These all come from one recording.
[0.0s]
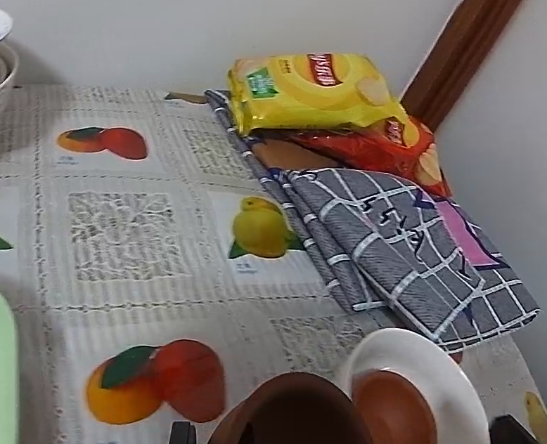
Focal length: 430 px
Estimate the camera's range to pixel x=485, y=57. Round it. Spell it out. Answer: sixty centimetres
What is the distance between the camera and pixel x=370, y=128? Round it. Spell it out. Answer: fifty centimetres
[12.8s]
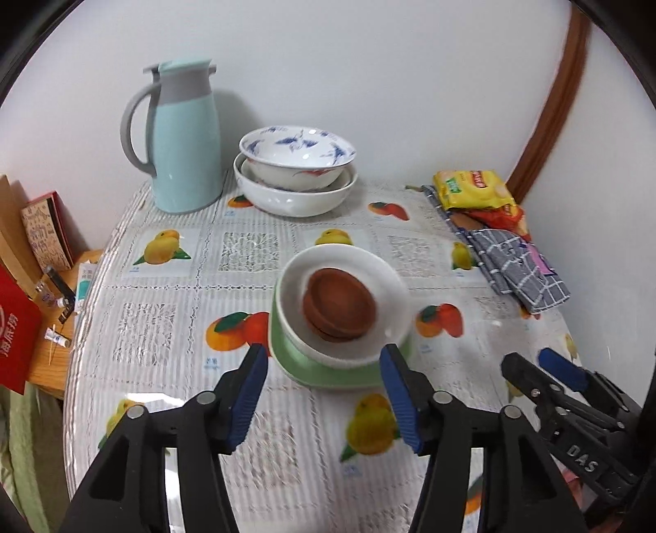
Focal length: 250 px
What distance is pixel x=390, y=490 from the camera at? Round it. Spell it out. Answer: eighteen centimetres
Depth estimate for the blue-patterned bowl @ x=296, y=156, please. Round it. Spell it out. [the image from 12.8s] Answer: forty-two centimetres
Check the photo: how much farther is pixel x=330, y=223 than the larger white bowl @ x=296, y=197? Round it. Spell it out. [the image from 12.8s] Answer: seven centimetres
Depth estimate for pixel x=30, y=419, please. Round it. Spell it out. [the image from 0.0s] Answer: eighteen centimetres
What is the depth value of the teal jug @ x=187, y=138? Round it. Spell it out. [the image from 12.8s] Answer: twenty-six centimetres
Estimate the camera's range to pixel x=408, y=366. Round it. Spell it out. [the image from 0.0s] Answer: twenty-seven centimetres
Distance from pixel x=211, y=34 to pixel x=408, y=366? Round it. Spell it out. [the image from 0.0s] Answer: forty-two centimetres
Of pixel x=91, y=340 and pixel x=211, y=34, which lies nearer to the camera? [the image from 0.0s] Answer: pixel x=91, y=340
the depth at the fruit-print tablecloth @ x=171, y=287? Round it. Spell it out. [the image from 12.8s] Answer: twenty-seven centimetres
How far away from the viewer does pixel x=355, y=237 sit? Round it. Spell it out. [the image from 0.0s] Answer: thirty-three centimetres
